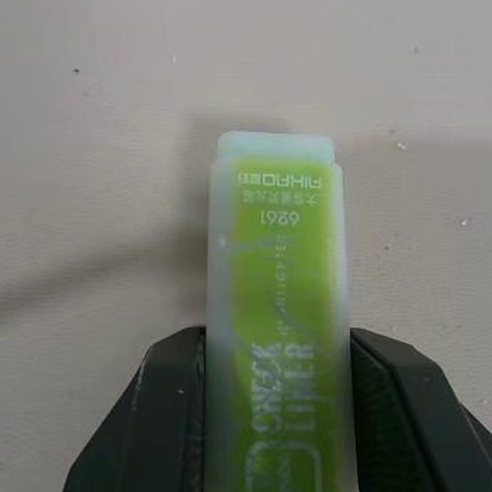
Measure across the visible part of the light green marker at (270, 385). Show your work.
Actual size ≈ 2.2 cm
Edge pixels: (210, 385), (349, 385)
Size in the image = 349 − 210 = 139 px
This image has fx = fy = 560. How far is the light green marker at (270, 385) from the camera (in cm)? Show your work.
Distance = focal length × actual size ÷ size in the image = 560 × 2.2 ÷ 139 = 8.9 cm
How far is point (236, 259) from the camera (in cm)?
9.7
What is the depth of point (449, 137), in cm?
12.2
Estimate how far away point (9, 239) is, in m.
0.11
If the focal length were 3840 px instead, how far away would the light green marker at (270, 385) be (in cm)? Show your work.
Distance = focal length × actual size ÷ size in the image = 3840 × 2.2 ÷ 139 = 60.8 cm
